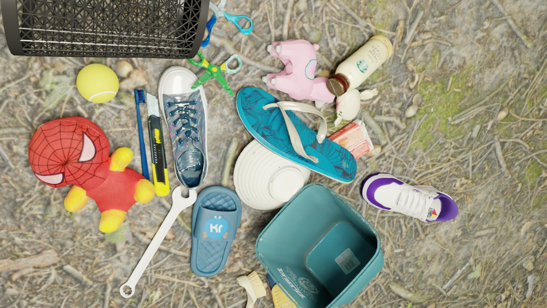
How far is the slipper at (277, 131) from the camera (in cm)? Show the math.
Edges: (236, 96), (353, 180)
True size across the view ≈ 27.9 cm
Size in the image = sqrt((353 - 236)^2 + (180 - 96)^2) = 144 px
Focal length ≈ 390 px
Distance from the camera = focal length * true size / size in the image = 390 * 27.9 / 144 = 75.6 cm
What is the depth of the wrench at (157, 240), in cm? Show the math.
Edges: (193, 189), (121, 296)
True size across the view ≈ 26.1 cm
Size in the image = sqrt((193 - 121)^2 + (296 - 189)^2) = 129 px
Distance from the camera = focal length * true size / size in the image = 390 * 26.1 / 129 = 78.9 cm
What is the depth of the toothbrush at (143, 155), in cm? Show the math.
Edges: (138, 89), (148, 180)
True size across the view ≈ 16.9 cm
Size in the image = sqrt((148 - 138)^2 + (180 - 89)^2) = 92 px
Distance from the camera = focal length * true size / size in the image = 390 * 16.9 / 92 = 71.6 cm
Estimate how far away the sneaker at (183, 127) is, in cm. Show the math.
Edges: (170, 66), (198, 186)
True size across the view ≈ 22.7 cm
Size in the image = sqrt((198 - 170)^2 + (186 - 66)^2) = 123 px
Distance from the camera = focal length * true size / size in the image = 390 * 22.7 / 123 = 72.0 cm
